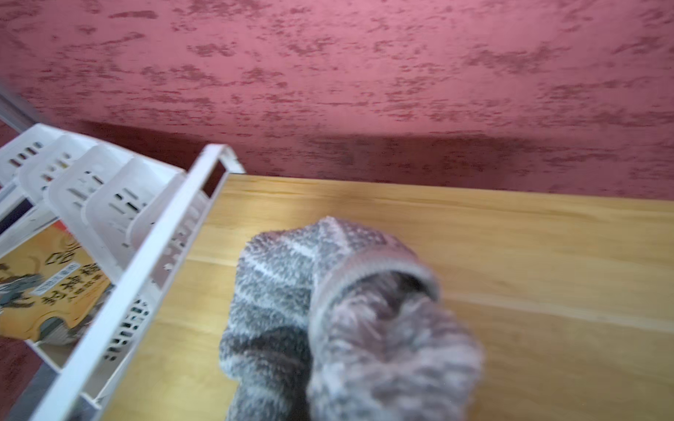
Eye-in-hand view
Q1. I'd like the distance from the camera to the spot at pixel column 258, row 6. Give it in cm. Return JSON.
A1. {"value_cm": 22.9}

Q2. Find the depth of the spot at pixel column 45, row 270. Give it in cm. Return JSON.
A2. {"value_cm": 33.5}

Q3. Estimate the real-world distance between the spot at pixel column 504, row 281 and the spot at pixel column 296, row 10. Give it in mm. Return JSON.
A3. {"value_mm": 260}

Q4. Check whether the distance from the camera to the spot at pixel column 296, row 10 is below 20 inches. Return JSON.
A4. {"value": true}

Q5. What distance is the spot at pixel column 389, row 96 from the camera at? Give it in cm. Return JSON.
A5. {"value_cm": 27.8}

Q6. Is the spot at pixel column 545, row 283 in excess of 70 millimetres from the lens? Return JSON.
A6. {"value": true}

